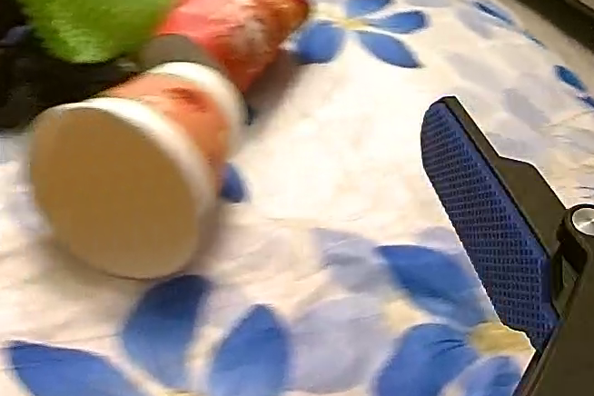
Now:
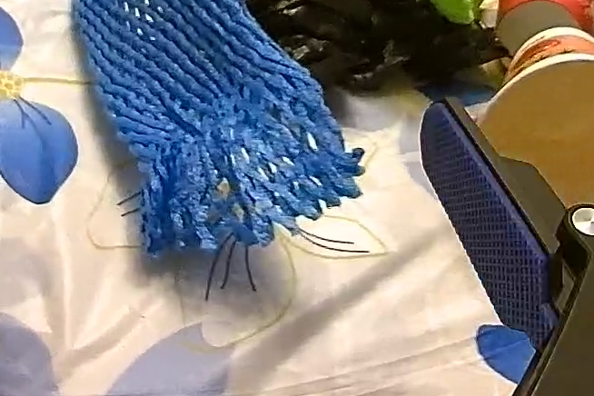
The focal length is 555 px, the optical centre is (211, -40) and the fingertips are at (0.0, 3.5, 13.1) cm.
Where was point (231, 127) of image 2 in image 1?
out of view
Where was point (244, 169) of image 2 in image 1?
out of view
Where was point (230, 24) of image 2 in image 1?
out of view
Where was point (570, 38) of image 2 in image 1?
[154, 77]
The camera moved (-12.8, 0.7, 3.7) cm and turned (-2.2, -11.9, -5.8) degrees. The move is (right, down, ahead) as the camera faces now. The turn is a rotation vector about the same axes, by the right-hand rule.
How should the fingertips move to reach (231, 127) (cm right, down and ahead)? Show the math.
Match in image 1: out of view, so can't triangulate
Depth ~ 15.7 cm
Right of the camera ~ 0.6 cm
Down from the camera ~ 4.9 cm
Offset = (right, down, depth) - fingertips = (0.6, 4.9, 15.7) - (0.0, 3.5, 13.1) = (0.6, 1.4, 2.6) cm
If I closed now, would that point be between the fingertips? no
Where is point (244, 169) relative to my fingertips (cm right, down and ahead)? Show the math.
Match in image 1: out of view, so can't triangulate
Depth ~ 14.0 cm
Right of the camera ~ 0.9 cm
Down from the camera ~ 5.5 cm
Offset = (right, down, depth) - fingertips = (0.9, 5.5, 14.0) - (0.0, 3.5, 13.1) = (0.9, 2.0, 0.9) cm
If I closed now, would that point be between the fingertips? no
